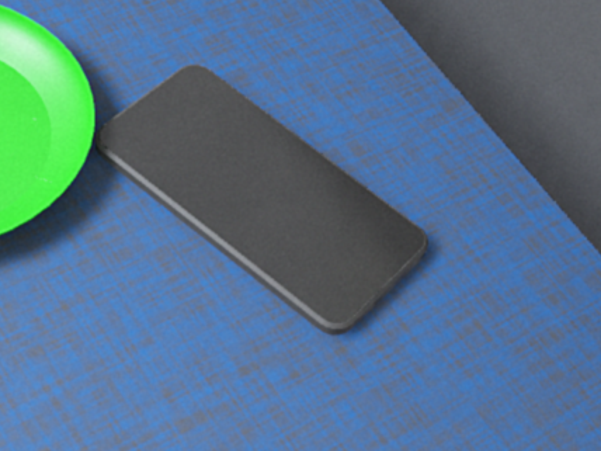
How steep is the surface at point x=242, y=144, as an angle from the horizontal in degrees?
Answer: 0°
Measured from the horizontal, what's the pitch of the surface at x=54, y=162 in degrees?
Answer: 26°
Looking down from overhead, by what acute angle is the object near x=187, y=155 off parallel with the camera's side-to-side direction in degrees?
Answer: 40°
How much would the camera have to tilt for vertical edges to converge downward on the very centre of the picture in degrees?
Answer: 36°
